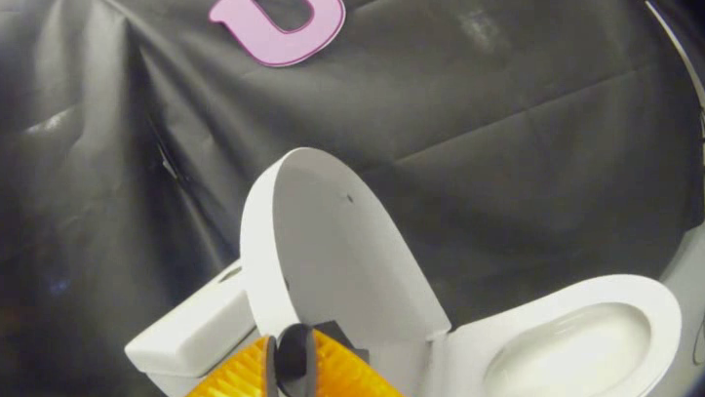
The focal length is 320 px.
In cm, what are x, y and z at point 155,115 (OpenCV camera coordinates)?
(-27.4, -14.3, 38.1)

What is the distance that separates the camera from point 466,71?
33.5cm

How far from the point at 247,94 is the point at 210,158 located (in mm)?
115

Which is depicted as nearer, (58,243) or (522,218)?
(58,243)

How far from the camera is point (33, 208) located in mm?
223

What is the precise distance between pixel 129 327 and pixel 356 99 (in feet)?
1.326

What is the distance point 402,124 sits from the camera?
37.0cm

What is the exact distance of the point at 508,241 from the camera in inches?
14.67

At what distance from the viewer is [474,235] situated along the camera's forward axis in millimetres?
383

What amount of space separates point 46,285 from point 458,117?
0.518 metres

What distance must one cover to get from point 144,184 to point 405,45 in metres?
0.368

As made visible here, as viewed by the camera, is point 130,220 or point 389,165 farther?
point 389,165

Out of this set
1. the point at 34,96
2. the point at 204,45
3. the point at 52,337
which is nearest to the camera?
the point at 52,337

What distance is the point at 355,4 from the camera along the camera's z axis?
33.9cm

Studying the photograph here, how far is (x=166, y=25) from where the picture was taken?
38.9 cm

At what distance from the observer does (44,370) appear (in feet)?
0.560

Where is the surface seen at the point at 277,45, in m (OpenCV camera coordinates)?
(-0.090, -0.239, 0.377)

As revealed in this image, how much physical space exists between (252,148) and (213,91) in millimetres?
118

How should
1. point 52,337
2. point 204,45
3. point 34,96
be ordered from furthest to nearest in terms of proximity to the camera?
point 204,45 → point 34,96 → point 52,337

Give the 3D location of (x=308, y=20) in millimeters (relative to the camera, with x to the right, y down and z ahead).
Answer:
(-45, -269, 358)

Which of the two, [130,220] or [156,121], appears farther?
[156,121]

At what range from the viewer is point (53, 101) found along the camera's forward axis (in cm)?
25.7

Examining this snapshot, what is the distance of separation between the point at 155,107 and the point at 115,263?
0.265 m
